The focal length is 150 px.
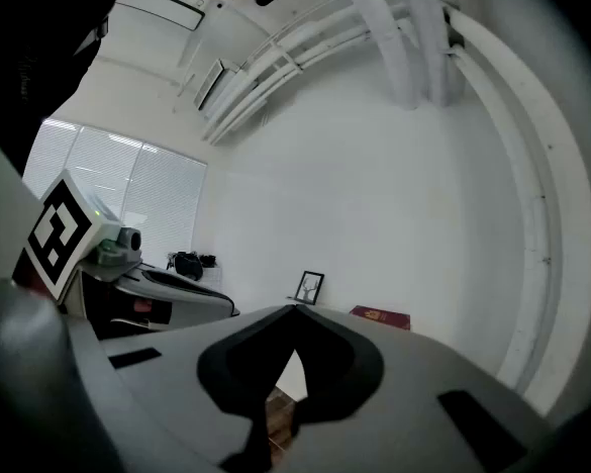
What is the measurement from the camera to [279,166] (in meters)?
1.39

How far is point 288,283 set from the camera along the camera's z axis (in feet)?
3.64

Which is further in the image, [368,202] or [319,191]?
[319,191]

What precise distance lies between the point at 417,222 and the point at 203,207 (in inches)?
104.48

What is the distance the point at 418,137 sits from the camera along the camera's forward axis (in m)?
0.61

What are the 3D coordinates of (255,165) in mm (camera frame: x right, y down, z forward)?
(-493, -863, 1719)

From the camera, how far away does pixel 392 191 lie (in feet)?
2.32

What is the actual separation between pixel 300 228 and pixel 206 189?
6.672 ft

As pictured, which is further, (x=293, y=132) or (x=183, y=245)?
(x=183, y=245)

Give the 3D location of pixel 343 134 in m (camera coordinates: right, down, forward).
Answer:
(0.345, -0.726, 0.940)

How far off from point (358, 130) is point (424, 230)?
77.2cm

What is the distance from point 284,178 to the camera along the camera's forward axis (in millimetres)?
1308

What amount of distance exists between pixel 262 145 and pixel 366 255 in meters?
1.74

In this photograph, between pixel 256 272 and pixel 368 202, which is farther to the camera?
pixel 256 272

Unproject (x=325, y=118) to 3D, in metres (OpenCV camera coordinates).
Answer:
(0.252, -0.988, 1.074)

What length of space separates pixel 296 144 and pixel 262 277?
1.25 meters

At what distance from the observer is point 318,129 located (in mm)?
1111

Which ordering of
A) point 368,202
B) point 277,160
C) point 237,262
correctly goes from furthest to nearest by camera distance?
point 237,262 > point 277,160 > point 368,202

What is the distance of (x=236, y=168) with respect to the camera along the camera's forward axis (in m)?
2.10

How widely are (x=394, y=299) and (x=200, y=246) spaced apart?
2.50 metres

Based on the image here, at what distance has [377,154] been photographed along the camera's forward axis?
2.536 ft

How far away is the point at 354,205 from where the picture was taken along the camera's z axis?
0.85 meters

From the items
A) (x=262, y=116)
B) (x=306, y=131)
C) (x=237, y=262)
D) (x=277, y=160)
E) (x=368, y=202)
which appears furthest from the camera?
(x=262, y=116)
